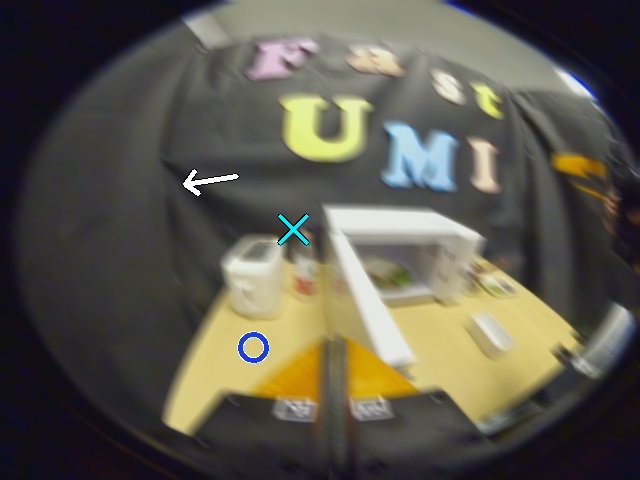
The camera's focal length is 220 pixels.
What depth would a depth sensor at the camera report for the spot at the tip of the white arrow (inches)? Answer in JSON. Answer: {"value_in": 28.3}
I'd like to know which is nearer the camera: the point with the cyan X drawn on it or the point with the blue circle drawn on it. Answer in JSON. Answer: {"value": "point with the blue circle drawn on it"}
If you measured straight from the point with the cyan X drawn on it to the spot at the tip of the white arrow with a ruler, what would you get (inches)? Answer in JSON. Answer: {"value_in": 20.1}
